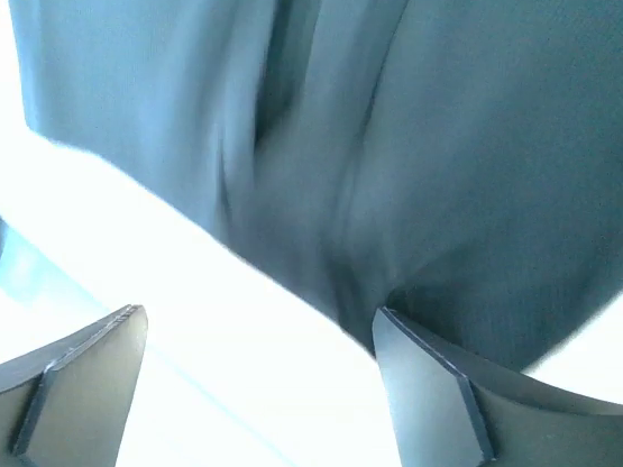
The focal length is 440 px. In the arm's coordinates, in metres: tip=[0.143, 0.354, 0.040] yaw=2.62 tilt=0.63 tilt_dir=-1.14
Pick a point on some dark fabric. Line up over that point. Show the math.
Dark fabric: at (410, 152)
Going straight down, the gripper lands at: (289, 283)
Error right in the image ≈ 0.037 m
Error up in the image ≈ 0.056 m
Image right, in the arm's axes = (cos(yaw), sin(yaw)) = (cos(2.62), sin(2.62)) = (-0.867, 0.498)
Image up, in the arm's axes = (-sin(yaw), cos(yaw)) = (-0.498, -0.867)
Move = error right · image right + error up · image up = 0.037 · (-0.867, 0.498) + 0.056 · (-0.498, -0.867) = (-0.060, -0.030) m
New position = tip + move = (0.143, 0.354) + (-0.060, -0.030) = (0.083, 0.324) m
Length of the move = √((-0.060)² + (-0.030)²) = 0.067 m
Lined up before the move (within 0.02 m)? 0.067 ≥ 0.02, so no
